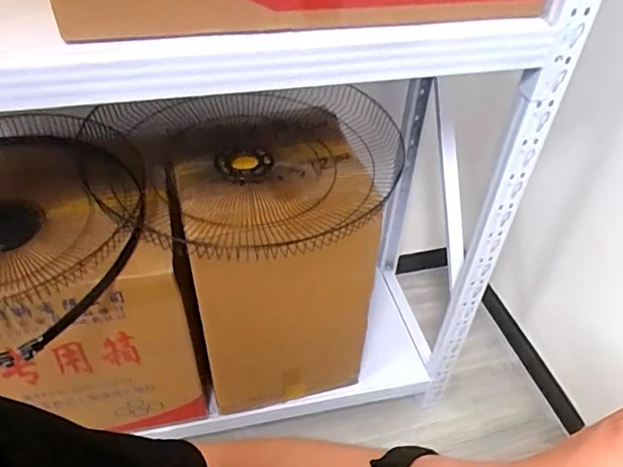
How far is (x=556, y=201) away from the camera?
121.5 cm

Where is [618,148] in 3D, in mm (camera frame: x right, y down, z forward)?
(626, -170, 1115)

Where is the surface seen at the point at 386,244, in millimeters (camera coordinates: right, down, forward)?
(196, 32, 1394)

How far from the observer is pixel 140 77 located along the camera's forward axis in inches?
23.48

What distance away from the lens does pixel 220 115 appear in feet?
3.284

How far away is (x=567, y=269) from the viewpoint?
1.249 metres

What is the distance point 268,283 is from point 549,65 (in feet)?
1.750

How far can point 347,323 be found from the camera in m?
0.988

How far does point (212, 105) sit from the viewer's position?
1.016 metres

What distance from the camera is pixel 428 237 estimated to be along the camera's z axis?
156.0 centimetres

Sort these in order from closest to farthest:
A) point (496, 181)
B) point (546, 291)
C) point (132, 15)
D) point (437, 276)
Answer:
point (132, 15) → point (496, 181) → point (546, 291) → point (437, 276)

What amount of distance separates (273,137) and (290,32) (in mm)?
327

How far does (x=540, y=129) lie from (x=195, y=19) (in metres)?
0.498

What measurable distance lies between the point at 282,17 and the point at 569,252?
3.025ft

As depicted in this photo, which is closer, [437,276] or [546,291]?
[546,291]

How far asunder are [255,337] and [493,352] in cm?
72.9

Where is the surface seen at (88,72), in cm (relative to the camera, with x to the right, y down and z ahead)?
(-23.8, -17.0, 58.4)

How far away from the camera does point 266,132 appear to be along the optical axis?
962 mm

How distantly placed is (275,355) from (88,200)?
447mm

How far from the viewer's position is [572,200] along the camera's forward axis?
47.22 inches

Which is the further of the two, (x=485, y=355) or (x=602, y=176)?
(x=485, y=355)

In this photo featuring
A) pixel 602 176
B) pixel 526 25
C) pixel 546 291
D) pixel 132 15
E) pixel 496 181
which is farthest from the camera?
pixel 546 291

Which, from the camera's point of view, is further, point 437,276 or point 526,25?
point 437,276
